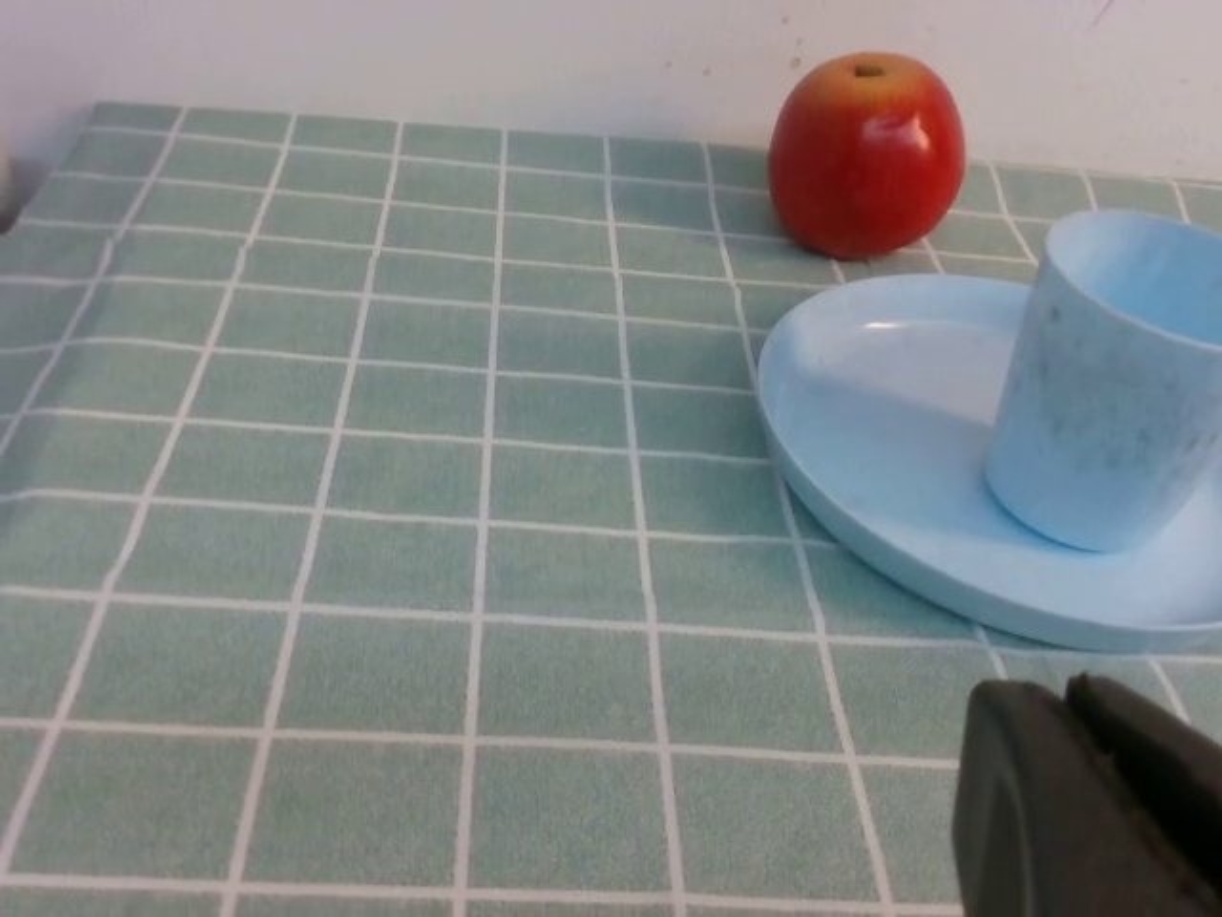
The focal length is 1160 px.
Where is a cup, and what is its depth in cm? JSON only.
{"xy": [1117, 381], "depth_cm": 31.8}
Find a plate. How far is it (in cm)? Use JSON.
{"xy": [879, 413], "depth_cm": 41.4}
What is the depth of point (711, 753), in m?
0.295
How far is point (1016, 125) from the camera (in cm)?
59.2
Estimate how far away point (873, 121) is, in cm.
46.6
